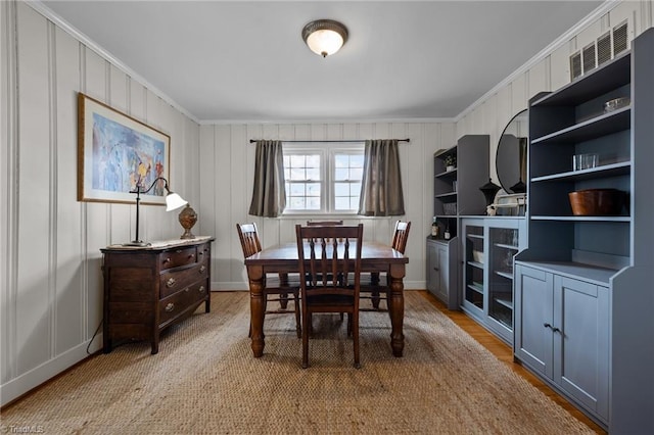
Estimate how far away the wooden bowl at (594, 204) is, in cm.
158.1
